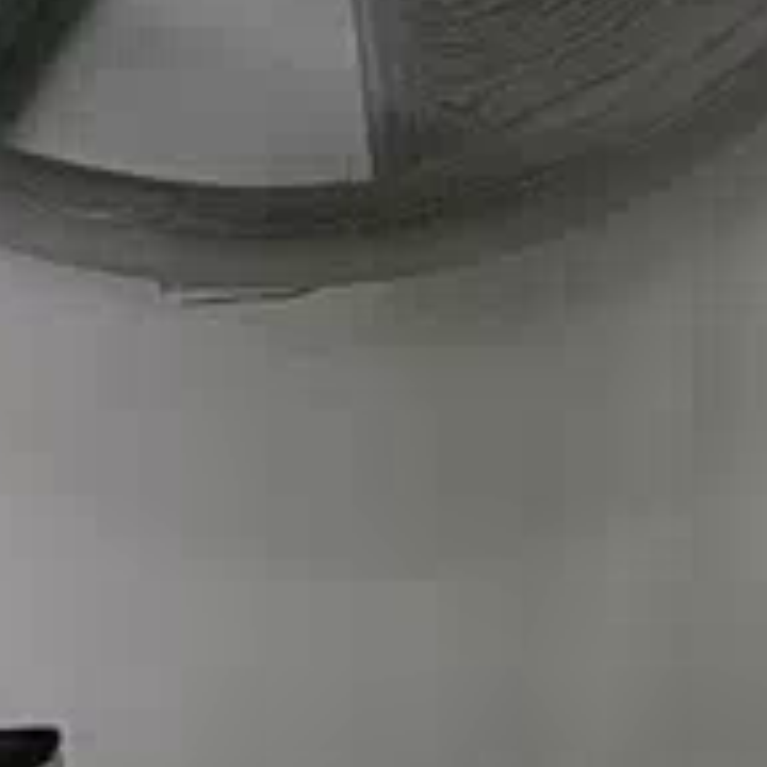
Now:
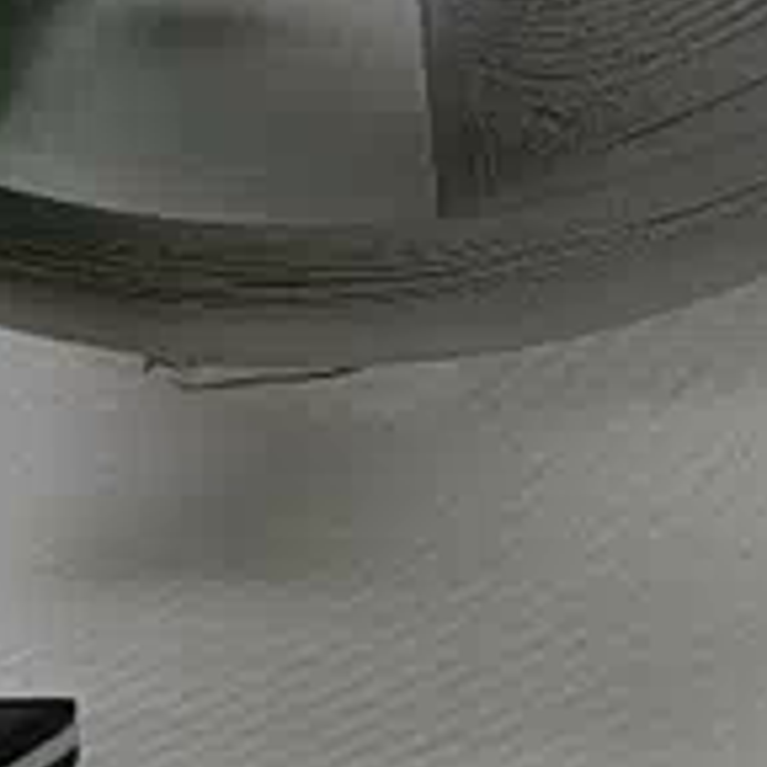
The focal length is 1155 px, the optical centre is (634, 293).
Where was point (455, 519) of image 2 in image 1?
[389, 401]
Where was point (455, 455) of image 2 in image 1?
[388, 355]
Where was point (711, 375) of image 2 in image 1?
[577, 293]
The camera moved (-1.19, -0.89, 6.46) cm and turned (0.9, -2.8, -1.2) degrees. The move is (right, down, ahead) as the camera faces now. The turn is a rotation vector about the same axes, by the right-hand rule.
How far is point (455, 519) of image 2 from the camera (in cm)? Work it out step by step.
In image 1: (389, 401)
Lens distortion: small
Corrected for the turn = (389, 401) rotated by (-0.9, 2.8, 1.2) degrees = (445, 414)
Disparity in y = 414 - 519 = -105 px
Pixels from centre = 414 - 293 = 121 px
Depth = (focal length · move down - pixels from centre · move ahead) / disparity = (1155 · (-0.89) - 121 · 6.46) / (-105) = (-1027.95 - 781.66) / (-105) = -1809.61 / (-105) = 17.2 cm
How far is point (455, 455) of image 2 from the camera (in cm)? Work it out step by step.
In image 1: (388, 355)
Lens distortion: small
Corrected for the turn = (388, 355) rotated by (-0.9, 2.8, 1.2) degrees = (445, 368)
Disparity in y = 368 - 455 = -87 px
Pixels from centre = 368 - 293 = 75 px
Depth = (focal length · move down - pixels from centre · move ahead) / disparity = (1155 · (-0.89) - 75 · 6.46) / (-87) = (-1027.95 - 484.5) / (-87) = -1512.45 / (-87) = 17.4 cm
